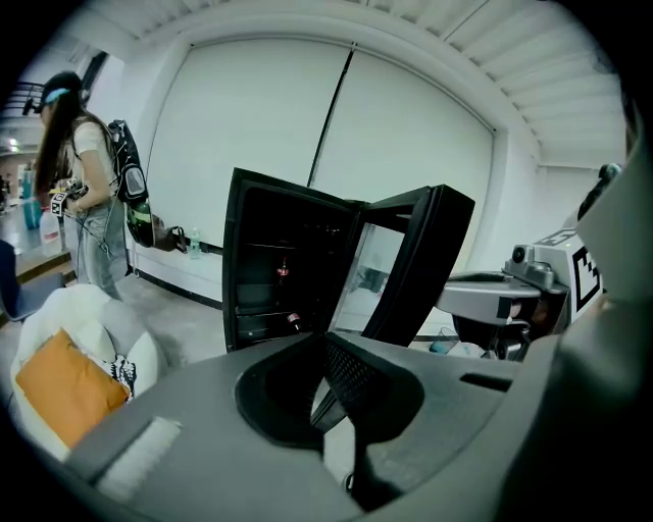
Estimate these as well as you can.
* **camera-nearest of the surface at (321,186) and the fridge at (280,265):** the fridge at (280,265)
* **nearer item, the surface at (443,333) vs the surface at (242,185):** the surface at (242,185)
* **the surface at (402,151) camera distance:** 1040 millimeters
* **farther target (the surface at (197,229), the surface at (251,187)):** the surface at (197,229)
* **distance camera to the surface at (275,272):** 714 millimeters
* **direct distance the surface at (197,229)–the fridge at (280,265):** 918 millimeters
